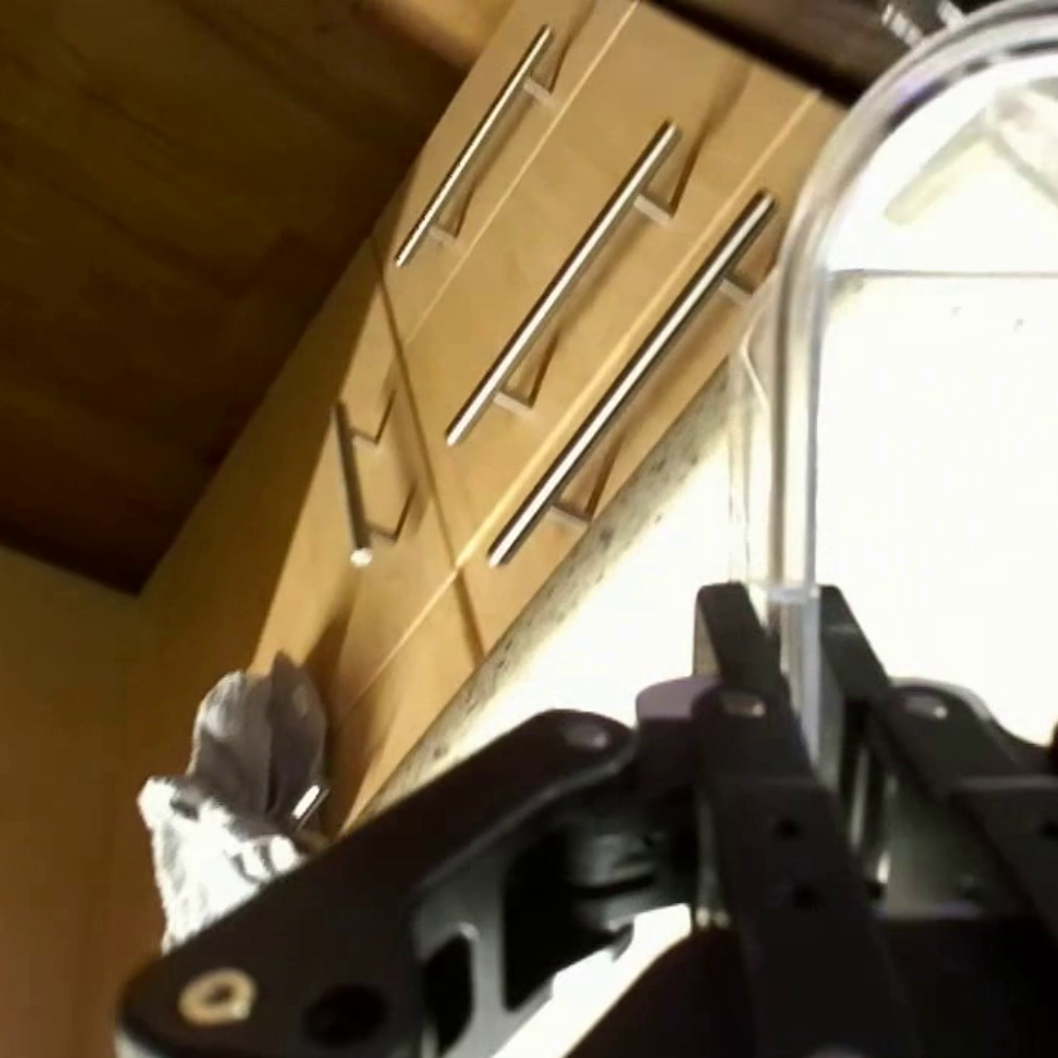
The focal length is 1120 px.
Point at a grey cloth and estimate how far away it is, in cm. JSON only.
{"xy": [224, 814], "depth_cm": 58.3}
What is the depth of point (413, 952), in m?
0.091
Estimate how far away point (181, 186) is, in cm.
110.3
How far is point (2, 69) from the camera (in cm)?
101.7
